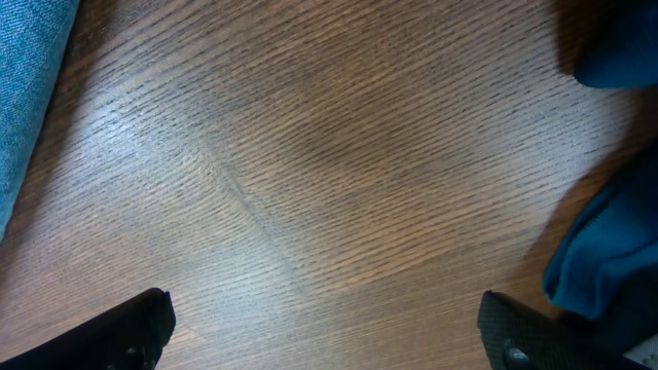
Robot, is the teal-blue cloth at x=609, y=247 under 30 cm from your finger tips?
yes

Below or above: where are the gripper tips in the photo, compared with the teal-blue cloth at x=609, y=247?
below

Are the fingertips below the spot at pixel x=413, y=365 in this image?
no

